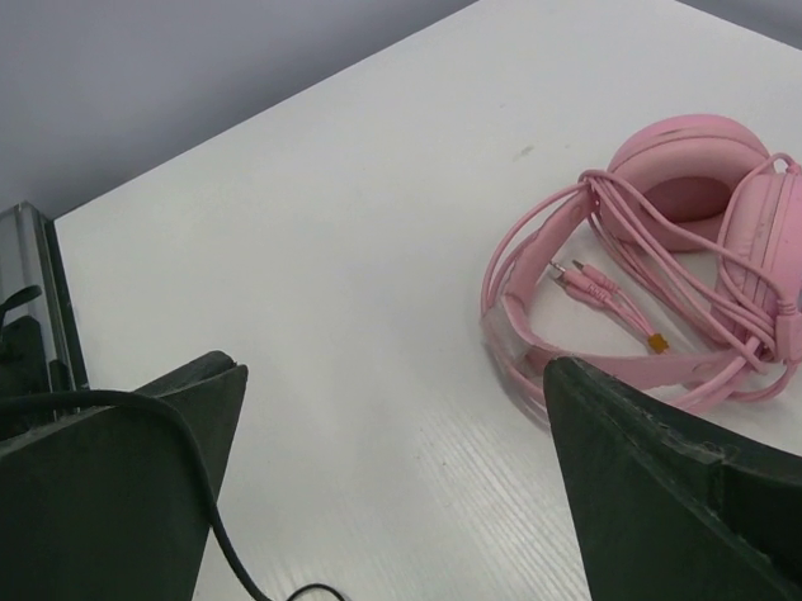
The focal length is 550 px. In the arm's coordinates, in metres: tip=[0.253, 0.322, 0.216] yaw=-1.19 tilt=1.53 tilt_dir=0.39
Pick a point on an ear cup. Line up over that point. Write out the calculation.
Ear cup: pixel (687, 159)
Where the gripper would land: (471, 555)
Offset right in the picture ~ 0.156 m
Offset up in the picture ~ 0.196 m
Picture right, in the arm's axes = (cos(yaw), sin(yaw)) = (cos(-1.19), sin(-1.19)) = (0.372, -0.928)
Picture up, in the arm's axes = (-sin(yaw), cos(yaw)) = (0.928, 0.372)
Move = offset right * picture right + offset up * picture up = 0.156 * (0.372, -0.928) + 0.196 * (0.928, 0.372) = (0.240, -0.072) m
Target = tip + move = (0.253, 0.322) + (0.240, -0.072) = (0.493, 0.250) m
Length of the move = sqrt(0.240**2 + (-0.072)**2) = 0.251 m
Lined up before the move (within 0.02 m)? 0.251 >= 0.02, so no
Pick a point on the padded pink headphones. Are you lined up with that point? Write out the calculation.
Padded pink headphones: pixel (690, 193)
Where the gripper would land: (471, 555)
Offset right in the picture ~ 0.165 m
Offset up in the picture ~ 0.196 m
Picture right, in the arm's axes = (cos(yaw), sin(yaw)) = (cos(-1.19), sin(-1.19)) = (0.372, -0.928)
Picture up, in the arm's axes = (-sin(yaw), cos(yaw)) = (0.928, 0.372)
Move = offset right * picture right + offset up * picture up = 0.165 * (0.372, -0.928) + 0.196 * (0.928, 0.372) = (0.243, -0.080) m
Target = tip + move = (0.253, 0.322) + (0.243, -0.080) = (0.496, 0.242) m
Length of the move = sqrt(0.243**2 + (-0.080)**2) = 0.256 m
Lined up (within 0.02 m)? 0.256 >= 0.02, so no
